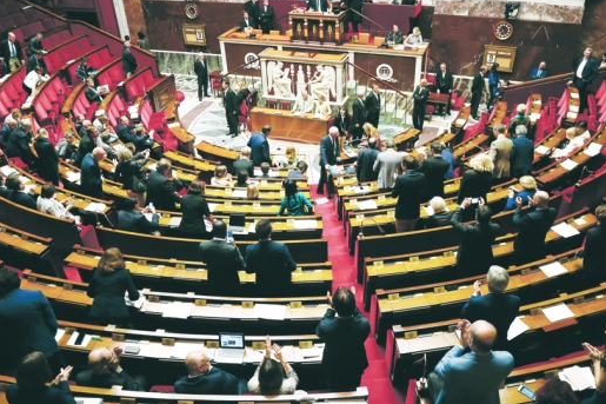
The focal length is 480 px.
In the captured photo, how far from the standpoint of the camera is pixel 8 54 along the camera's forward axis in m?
11.3

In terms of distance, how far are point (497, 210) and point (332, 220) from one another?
231cm

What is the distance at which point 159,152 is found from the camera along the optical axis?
825 cm

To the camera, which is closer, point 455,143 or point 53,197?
point 53,197

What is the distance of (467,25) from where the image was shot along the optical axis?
12.6m

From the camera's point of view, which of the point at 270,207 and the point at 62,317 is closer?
the point at 62,317

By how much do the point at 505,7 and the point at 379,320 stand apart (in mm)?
10742

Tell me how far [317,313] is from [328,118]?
6998 millimetres

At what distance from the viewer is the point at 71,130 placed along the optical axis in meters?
8.61

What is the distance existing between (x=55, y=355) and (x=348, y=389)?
232 cm

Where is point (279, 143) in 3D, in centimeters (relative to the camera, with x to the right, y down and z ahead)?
(-55, -138, 1114)

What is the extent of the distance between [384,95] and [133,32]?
951 cm

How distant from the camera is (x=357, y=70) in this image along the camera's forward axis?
1272 cm

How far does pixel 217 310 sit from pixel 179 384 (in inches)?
38.6

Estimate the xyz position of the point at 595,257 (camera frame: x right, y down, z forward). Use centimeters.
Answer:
(263, 50, 421)

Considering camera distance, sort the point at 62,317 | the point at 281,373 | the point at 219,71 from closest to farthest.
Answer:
the point at 281,373 < the point at 62,317 < the point at 219,71

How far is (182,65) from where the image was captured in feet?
51.3

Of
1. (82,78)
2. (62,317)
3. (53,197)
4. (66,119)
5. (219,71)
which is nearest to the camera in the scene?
(62,317)

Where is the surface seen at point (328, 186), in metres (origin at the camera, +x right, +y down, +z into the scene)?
(0.44, -0.26, 8.10)

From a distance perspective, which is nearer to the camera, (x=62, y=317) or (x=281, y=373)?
(x=281, y=373)

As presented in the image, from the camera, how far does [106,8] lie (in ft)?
52.9

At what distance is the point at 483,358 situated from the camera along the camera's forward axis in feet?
8.93

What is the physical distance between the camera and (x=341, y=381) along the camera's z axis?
140 inches
